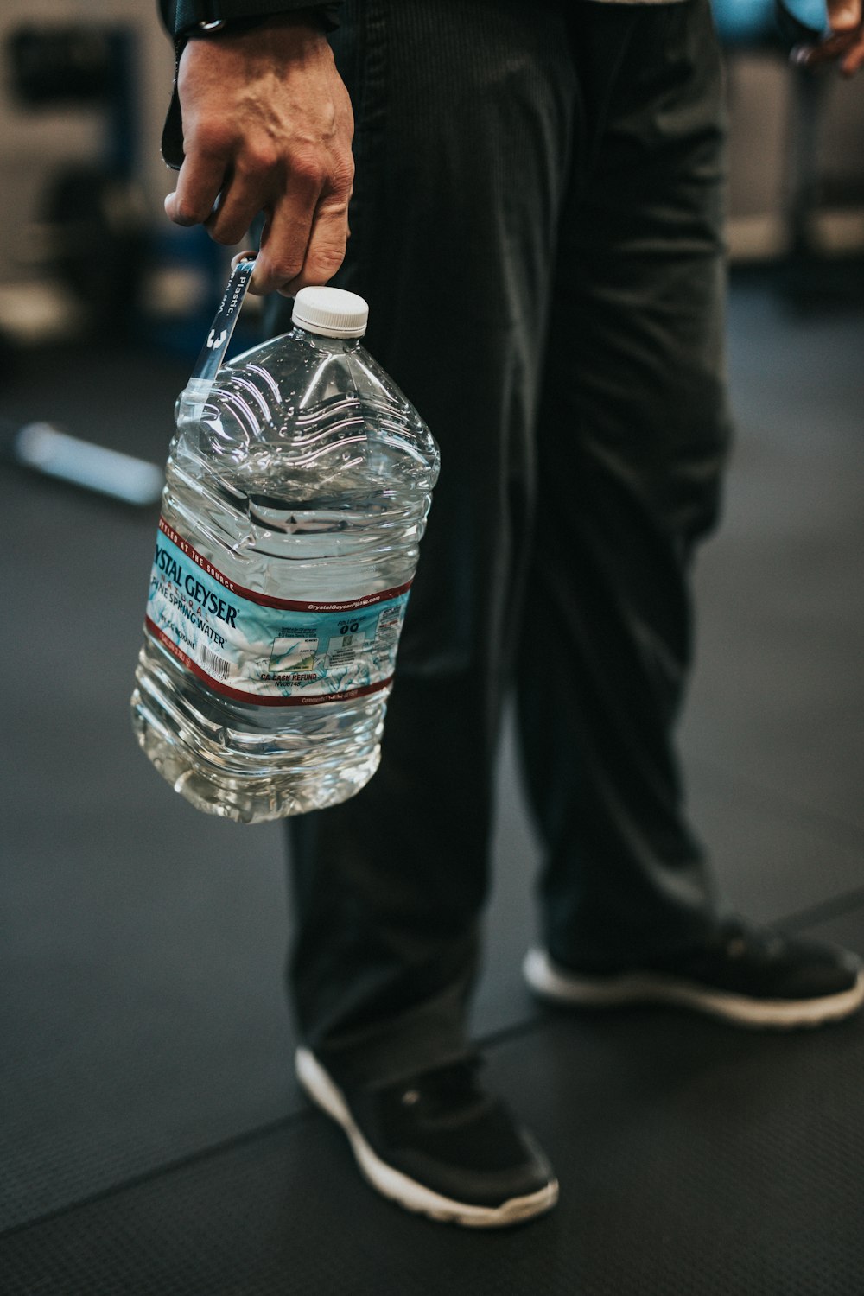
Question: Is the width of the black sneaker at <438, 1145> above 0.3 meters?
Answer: No

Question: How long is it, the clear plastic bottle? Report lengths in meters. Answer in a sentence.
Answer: That's around 0.319 meters.

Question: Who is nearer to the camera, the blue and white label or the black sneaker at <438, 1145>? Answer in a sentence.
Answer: That's the blue and white label.

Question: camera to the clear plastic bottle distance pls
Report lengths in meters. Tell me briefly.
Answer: Close to 1.149 meters.

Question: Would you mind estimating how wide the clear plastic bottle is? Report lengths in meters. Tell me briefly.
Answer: Something like 0.148 meters.

